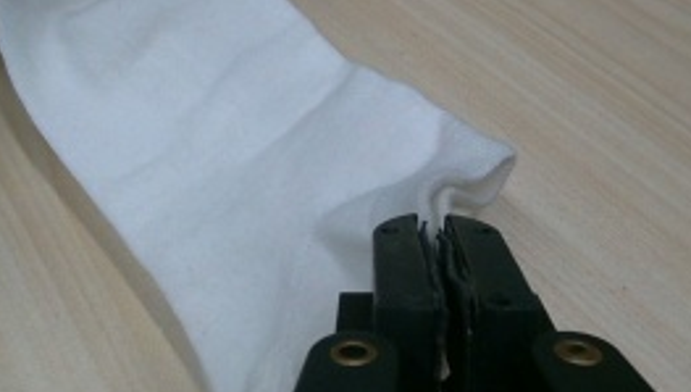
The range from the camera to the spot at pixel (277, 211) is 15.9 centimetres.
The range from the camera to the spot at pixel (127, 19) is 18.9 centimetres.
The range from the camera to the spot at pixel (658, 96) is 18.5 centimetres.
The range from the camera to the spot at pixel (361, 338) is 7.3 centimetres.
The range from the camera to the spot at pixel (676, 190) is 16.6 centimetres.
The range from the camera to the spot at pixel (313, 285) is 13.8 centimetres.
